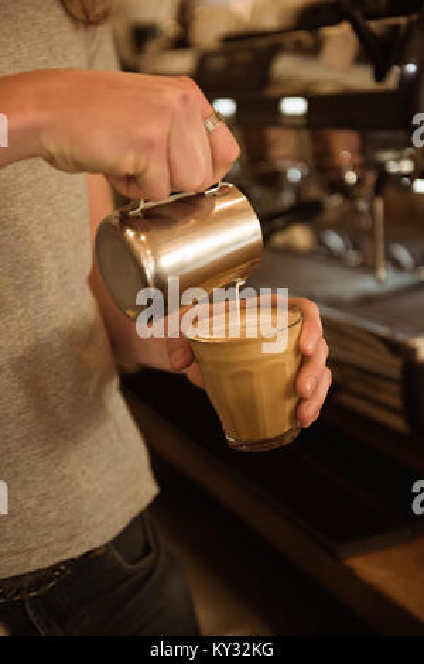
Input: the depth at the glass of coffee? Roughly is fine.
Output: 70 centimetres
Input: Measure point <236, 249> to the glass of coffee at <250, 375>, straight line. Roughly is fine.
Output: 9 centimetres
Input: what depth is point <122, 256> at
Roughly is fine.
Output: 64 centimetres
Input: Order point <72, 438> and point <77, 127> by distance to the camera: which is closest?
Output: Point <77, 127>
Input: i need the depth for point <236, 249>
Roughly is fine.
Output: 67 centimetres
